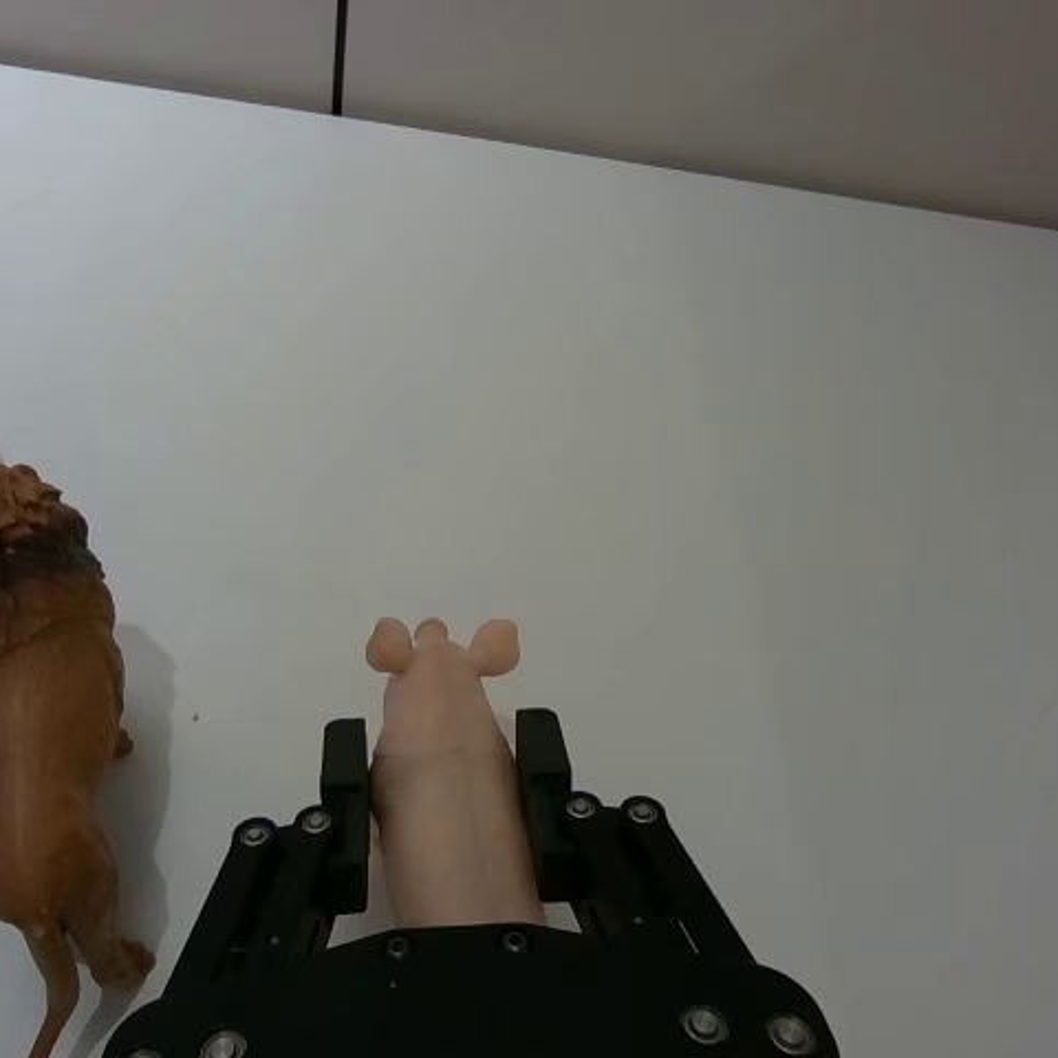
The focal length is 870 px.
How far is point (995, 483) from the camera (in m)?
0.282
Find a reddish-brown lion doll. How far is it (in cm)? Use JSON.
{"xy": [27, 708], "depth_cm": 14.6}
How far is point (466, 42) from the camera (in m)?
0.367
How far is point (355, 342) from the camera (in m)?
0.287
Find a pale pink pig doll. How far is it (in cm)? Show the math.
Location: (444, 851)
Endpoints: (374, 779), (512, 767)
Span in pixels = √((512 − 374)² + (779 − 767)²) = 139 px
True span ≈ 2.6 cm
Depth = focal length × true span / span in pixels = 870 × 2.6 / 139 = 16.3 cm
